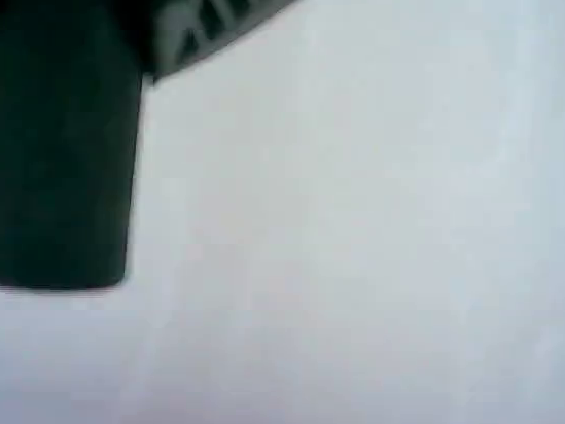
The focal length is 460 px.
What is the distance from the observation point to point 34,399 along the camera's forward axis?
240mm

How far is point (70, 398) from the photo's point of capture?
0.238 meters

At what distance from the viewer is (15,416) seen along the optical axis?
0.242 m

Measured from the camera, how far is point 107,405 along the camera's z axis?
238 mm

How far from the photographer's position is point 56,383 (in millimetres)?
238

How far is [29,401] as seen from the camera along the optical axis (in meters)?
0.240

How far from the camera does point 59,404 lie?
240mm
